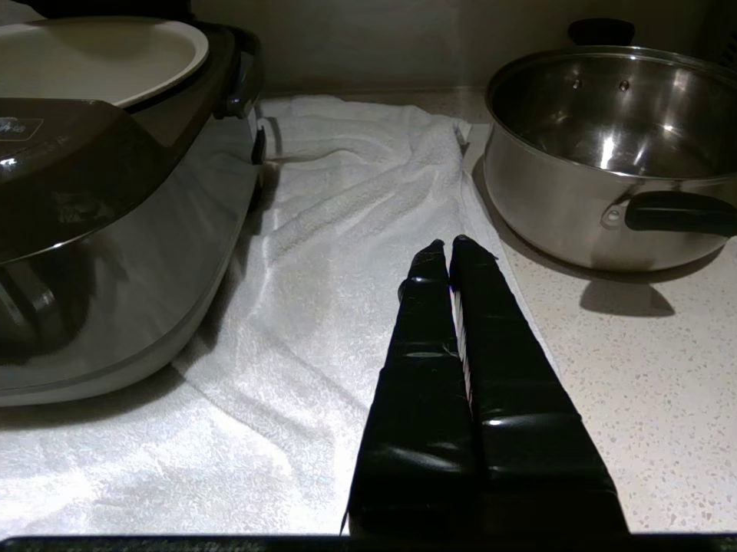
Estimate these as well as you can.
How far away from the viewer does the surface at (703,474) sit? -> Approx. 282 mm
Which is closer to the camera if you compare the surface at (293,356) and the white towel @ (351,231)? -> The surface at (293,356)
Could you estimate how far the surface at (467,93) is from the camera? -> Approx. 610 mm
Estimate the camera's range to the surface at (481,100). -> Approx. 598 mm
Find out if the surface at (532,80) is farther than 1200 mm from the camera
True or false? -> False
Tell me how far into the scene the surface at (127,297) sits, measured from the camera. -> Approx. 290 mm
